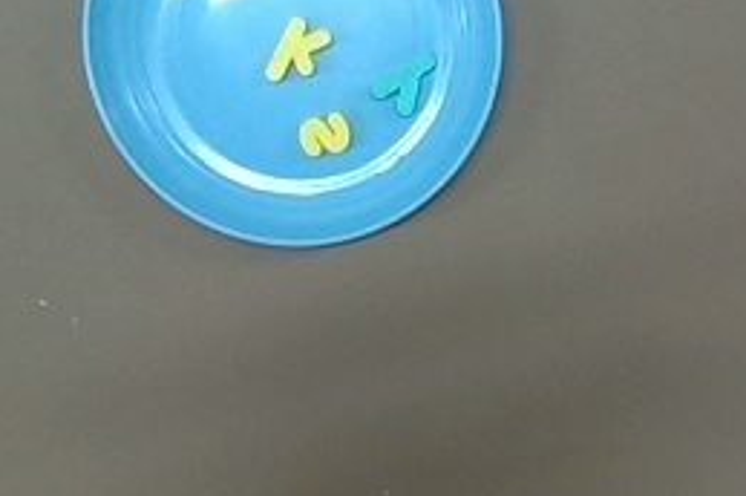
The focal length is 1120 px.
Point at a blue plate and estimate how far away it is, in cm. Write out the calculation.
Pixel: (295, 15)
Endpoints: (87, 36), (499, 36)
Span in the image = 499 - 87 = 412 px
True span ≈ 19.4 cm
Depth = focal length * true span / span in the image = 1120 * 19.4 / 412 = 52.7 cm
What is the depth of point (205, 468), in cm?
57.8
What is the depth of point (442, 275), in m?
0.572
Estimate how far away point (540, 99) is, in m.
0.562
